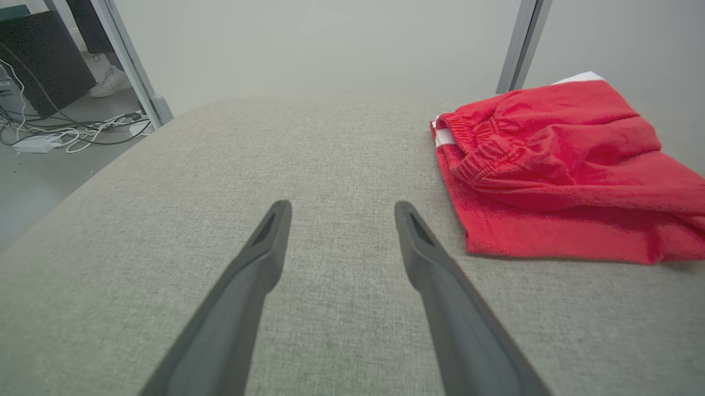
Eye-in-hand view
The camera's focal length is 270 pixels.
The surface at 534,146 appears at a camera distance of 163mm.
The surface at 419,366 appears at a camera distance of 134mm.
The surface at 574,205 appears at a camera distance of 157mm.
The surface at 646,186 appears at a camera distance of 145mm.
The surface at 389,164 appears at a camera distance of 250mm.
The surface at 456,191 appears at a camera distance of 199mm.
